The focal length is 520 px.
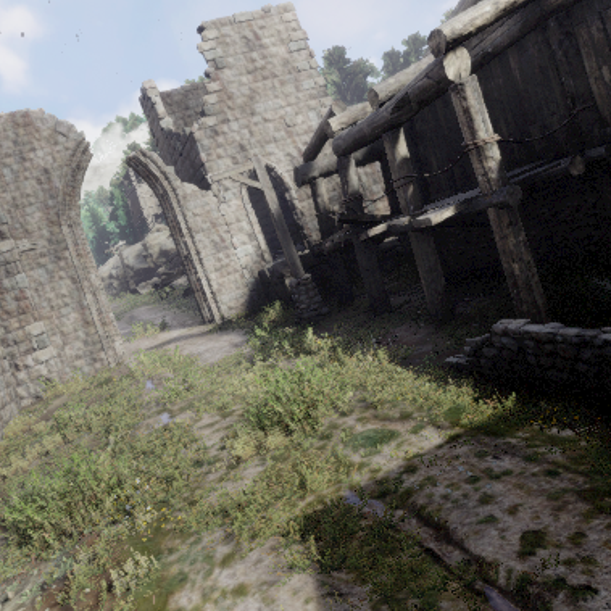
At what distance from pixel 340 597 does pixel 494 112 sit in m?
9.47

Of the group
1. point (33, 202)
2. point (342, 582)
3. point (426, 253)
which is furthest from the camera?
point (33, 202)

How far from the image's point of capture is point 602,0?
8.17 metres

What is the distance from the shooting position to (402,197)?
34.7 ft

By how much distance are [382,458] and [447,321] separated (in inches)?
202

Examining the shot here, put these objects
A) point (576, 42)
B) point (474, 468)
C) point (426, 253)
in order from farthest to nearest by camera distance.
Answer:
point (426, 253)
point (576, 42)
point (474, 468)

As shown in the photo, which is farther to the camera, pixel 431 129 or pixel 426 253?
pixel 431 129

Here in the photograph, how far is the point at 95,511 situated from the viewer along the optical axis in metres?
6.79

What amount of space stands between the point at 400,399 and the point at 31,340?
41.3 feet

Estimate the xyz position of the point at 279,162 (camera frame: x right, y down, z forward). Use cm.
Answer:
(-104, -556, 1943)

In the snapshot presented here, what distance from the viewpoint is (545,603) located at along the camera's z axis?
12.9ft

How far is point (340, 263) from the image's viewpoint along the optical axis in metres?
15.1

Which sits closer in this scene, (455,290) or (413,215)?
(413,215)

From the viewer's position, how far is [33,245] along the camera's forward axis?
1571 centimetres

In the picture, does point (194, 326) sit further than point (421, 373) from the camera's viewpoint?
Yes

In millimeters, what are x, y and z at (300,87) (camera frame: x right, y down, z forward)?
(-226, -8712, 19955)

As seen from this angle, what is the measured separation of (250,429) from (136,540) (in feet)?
7.66

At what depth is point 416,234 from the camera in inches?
419

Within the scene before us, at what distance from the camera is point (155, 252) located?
49.8 m

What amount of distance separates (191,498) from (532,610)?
13.2 ft

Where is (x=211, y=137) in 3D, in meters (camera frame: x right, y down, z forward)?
(-3.51, -6.29, 18.43)

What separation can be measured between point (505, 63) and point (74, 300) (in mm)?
13788

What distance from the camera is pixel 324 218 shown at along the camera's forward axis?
14799 millimetres
